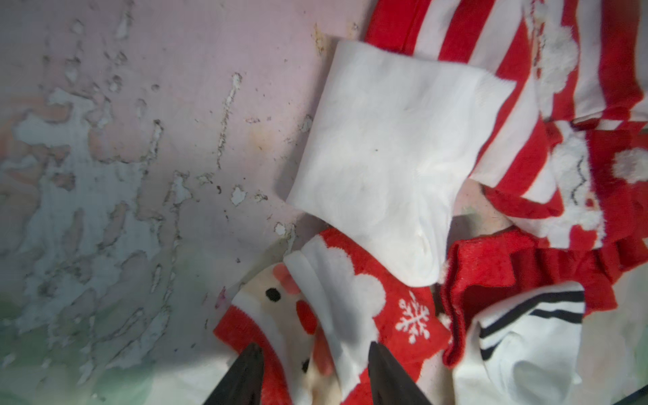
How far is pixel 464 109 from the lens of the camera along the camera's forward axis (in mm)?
95

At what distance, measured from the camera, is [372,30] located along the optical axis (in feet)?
0.369

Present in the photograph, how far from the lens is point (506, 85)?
0.307 feet

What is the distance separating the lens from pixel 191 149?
9.8cm

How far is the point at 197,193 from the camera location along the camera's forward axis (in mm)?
101

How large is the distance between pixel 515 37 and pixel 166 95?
0.163 meters

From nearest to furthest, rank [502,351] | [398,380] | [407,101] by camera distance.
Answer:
[398,380], [407,101], [502,351]

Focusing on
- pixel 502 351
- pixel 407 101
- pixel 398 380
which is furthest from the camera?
pixel 502 351

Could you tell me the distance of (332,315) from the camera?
9.8 cm

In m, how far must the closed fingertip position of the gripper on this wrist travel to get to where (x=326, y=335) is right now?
0.005

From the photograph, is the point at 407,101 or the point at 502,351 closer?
the point at 407,101

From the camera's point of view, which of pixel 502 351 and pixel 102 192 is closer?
pixel 102 192

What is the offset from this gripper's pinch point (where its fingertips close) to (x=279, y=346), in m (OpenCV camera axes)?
(-0.016, 0.003, 0.004)

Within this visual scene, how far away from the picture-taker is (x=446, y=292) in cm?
13.6

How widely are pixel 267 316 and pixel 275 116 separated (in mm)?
86

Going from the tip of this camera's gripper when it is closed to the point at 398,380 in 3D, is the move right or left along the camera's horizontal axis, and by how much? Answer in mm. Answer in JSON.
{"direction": "right", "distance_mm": 25}

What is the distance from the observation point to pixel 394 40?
0.116m

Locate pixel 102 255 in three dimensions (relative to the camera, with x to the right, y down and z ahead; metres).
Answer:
(-0.088, 0.015, 0.092)

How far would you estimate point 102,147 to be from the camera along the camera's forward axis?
89mm

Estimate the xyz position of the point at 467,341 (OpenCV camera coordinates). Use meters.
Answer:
(0.089, 0.069, 0.134)

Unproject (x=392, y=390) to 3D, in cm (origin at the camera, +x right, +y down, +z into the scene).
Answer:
(2.3, 5.1, 7.0)

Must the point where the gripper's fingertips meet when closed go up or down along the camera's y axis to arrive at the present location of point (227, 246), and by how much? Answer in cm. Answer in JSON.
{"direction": "up", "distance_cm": 3.7}

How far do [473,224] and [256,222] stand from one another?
0.455ft

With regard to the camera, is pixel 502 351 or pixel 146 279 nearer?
pixel 146 279

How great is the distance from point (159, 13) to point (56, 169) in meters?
0.069

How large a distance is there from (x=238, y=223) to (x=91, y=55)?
80 mm

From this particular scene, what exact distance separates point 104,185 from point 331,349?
0.371ft
